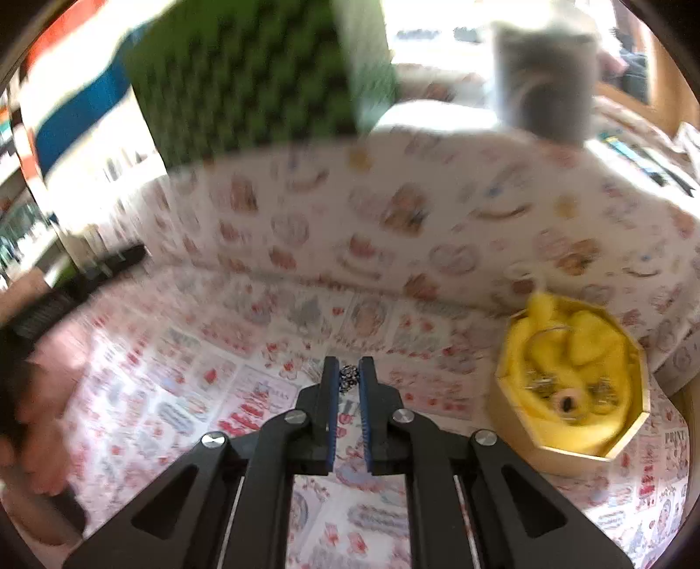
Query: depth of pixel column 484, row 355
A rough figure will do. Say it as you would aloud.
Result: One hundred eighty millimetres
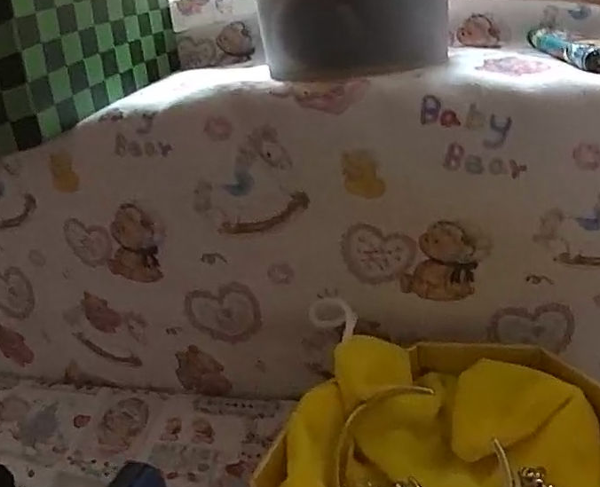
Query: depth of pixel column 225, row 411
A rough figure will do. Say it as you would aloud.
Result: Two hundred forty-seven millimetres
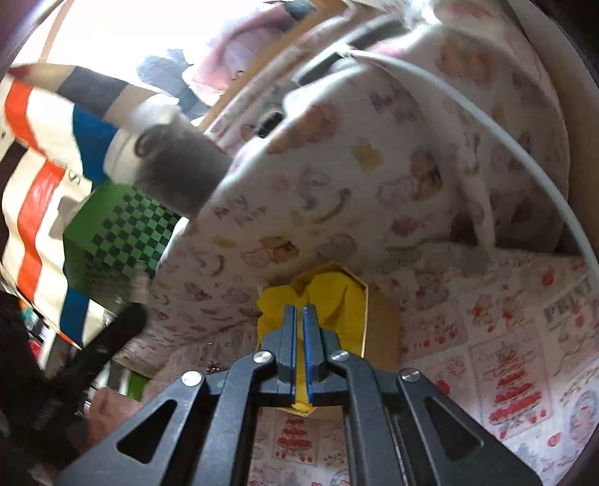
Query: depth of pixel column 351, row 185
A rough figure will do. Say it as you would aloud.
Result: One hundred forty millimetres
